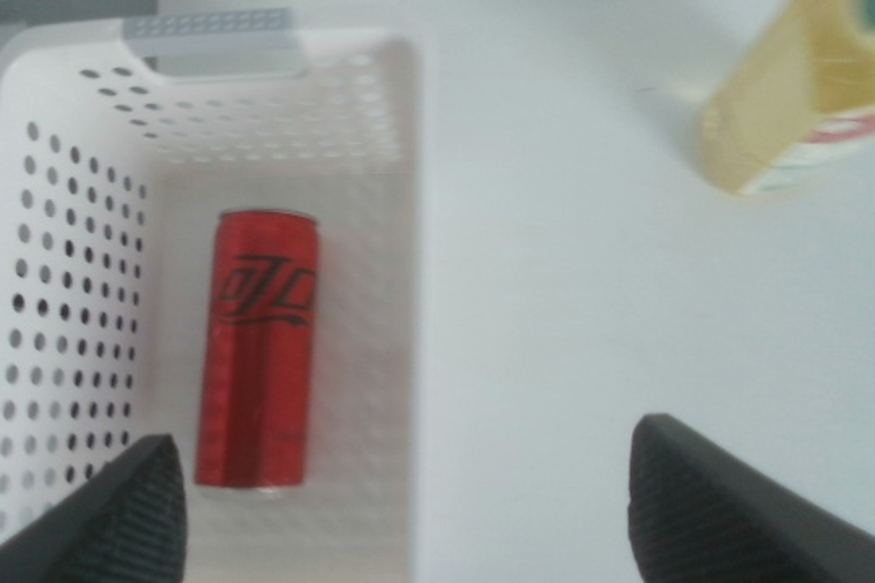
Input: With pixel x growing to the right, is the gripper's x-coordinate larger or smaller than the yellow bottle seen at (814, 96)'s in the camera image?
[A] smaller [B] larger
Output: [A] smaller
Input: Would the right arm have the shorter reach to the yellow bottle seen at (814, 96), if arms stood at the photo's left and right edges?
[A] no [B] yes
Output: [B] yes
